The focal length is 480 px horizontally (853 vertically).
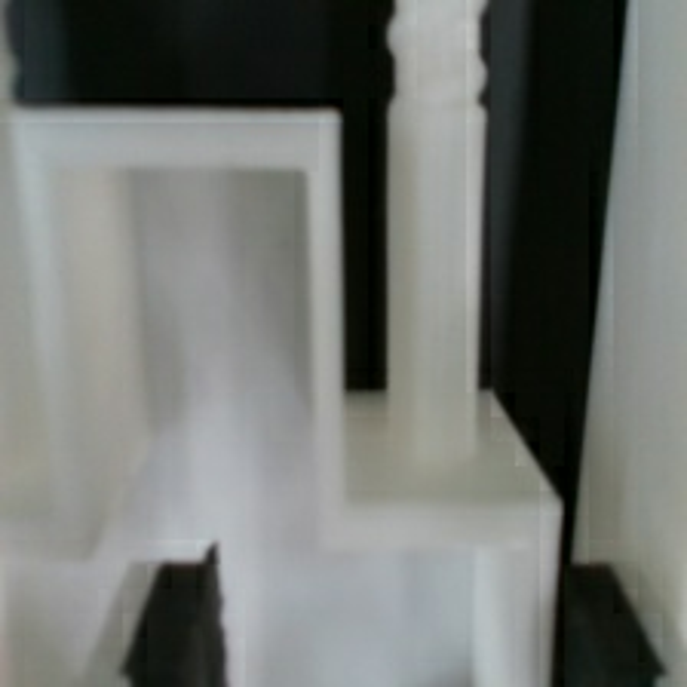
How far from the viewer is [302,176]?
0.286ft

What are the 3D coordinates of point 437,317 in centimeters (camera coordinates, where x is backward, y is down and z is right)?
(-7.6, -0.2, 1.4)

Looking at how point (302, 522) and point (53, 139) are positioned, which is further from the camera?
point (302, 522)

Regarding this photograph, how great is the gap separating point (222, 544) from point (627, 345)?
0.257 feet

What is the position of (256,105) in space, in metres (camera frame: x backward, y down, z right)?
(-0.086, -0.023, -0.016)

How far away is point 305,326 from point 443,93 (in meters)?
0.035

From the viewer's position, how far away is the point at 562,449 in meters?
0.098

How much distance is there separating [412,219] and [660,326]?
0.137ft

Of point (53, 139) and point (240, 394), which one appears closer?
point (53, 139)

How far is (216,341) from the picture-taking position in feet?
0.296

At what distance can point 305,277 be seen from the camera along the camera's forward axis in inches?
3.52

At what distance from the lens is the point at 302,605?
0.098 meters

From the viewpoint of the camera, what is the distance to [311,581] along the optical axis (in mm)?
98

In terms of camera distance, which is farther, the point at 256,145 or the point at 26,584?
the point at 26,584

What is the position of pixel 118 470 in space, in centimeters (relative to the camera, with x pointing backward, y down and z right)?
(-8.4, 1.3, -4.0)

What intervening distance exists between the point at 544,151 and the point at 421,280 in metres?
0.032

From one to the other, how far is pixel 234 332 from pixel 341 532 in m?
0.032

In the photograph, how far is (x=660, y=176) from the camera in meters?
0.079

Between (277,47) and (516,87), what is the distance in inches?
1.70

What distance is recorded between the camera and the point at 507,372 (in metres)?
0.096

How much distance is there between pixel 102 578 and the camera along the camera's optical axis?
0.311 ft
